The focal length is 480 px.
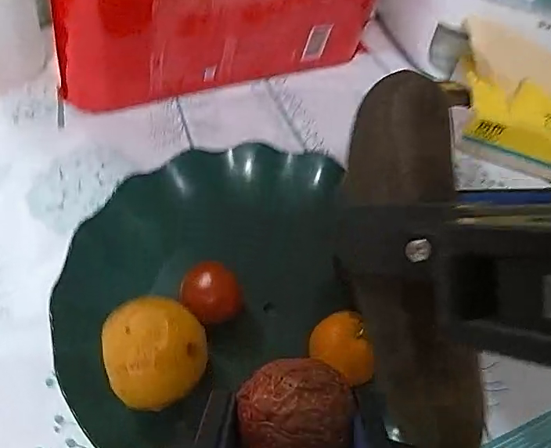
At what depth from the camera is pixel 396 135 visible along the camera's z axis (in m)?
0.14

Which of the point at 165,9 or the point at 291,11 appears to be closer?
the point at 165,9

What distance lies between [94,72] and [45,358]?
0.21 meters

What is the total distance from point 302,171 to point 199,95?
5.32 inches

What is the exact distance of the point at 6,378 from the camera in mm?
235

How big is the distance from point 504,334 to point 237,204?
0.817 ft

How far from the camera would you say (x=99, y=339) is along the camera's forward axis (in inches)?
9.47

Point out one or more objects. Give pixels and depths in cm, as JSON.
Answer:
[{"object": "wrinkled dark-red fruit", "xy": [295, 420], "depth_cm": 10.3}, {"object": "green plate", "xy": [123, 256], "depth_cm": 28.0}]

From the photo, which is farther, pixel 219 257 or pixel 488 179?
pixel 488 179

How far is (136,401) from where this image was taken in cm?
20.8

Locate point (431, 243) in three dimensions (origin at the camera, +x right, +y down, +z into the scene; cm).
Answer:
(3.4, 0.4, 10.0)

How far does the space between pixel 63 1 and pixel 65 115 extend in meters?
0.12

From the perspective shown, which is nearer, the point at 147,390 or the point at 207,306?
the point at 147,390

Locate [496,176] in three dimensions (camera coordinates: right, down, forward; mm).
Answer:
(195, -46, 395)

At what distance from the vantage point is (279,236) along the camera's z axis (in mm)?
311

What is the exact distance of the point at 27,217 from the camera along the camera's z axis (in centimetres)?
30.5

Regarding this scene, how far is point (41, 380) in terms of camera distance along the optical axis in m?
0.24

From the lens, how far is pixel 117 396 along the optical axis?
0.690ft
